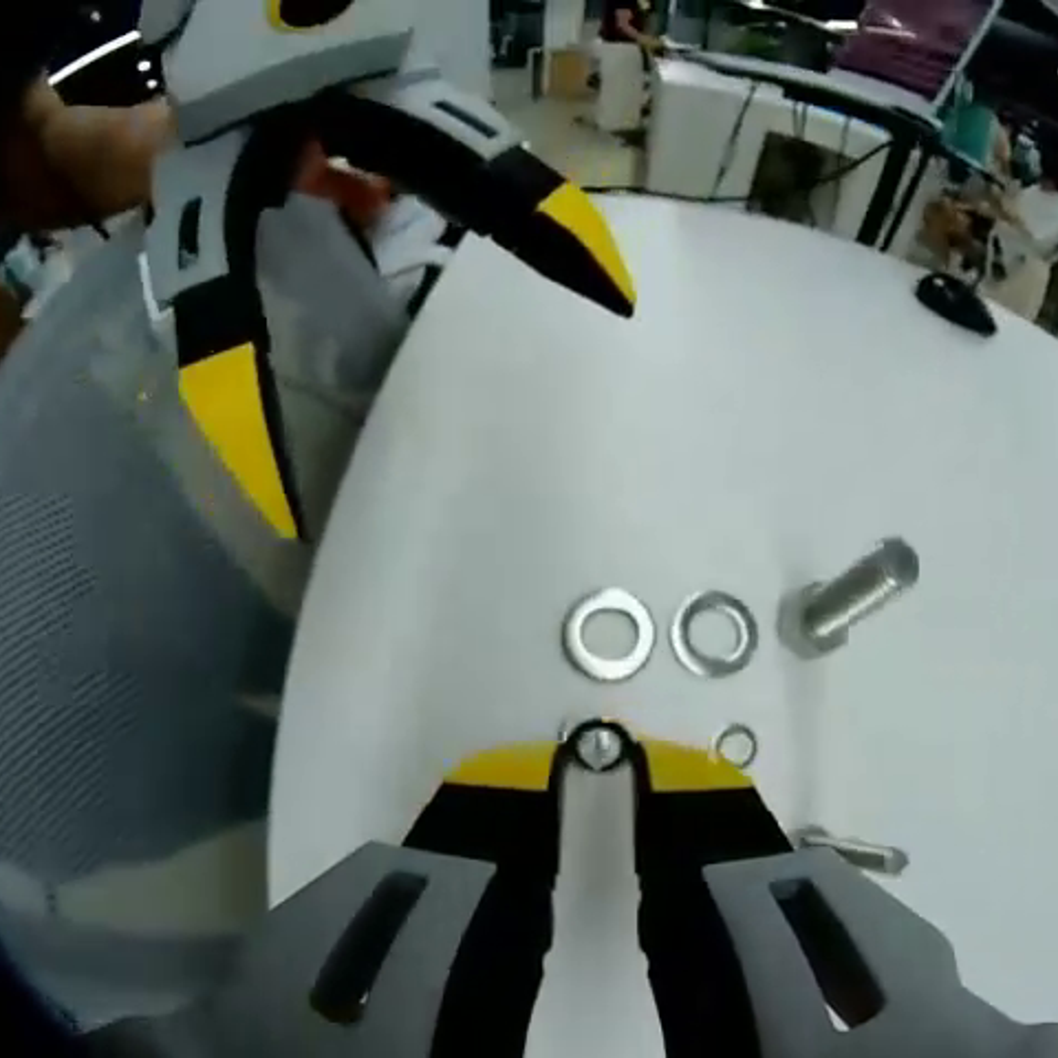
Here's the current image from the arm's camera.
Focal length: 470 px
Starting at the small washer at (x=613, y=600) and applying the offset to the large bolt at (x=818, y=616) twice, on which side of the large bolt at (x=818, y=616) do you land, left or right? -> right
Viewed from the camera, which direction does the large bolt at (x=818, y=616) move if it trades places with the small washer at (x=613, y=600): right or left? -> left
